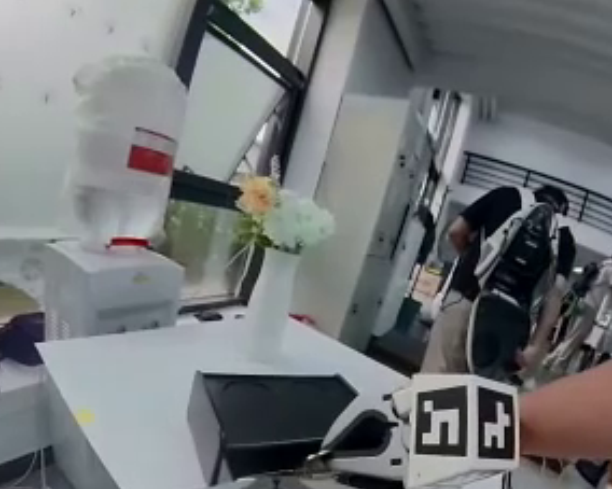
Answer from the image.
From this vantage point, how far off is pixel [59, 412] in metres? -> 0.75 m
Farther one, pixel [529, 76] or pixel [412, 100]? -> Pixel [412, 100]
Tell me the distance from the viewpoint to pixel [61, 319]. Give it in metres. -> 0.71 m
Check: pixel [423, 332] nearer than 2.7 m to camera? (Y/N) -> N
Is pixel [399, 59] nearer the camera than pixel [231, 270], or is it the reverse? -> Pixel [231, 270]
